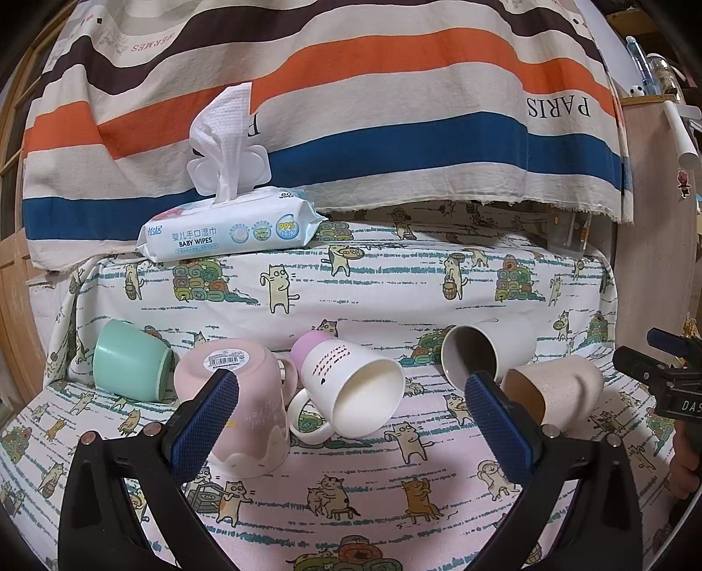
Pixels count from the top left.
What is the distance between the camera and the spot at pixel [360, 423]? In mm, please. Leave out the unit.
232
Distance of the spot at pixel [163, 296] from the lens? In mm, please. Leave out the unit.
271
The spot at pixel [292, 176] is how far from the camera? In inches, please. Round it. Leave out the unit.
13
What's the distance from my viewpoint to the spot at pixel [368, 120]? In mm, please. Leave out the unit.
289
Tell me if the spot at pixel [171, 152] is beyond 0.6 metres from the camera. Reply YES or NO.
NO
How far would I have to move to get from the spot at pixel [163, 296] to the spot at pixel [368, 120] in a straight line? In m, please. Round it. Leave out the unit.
0.33
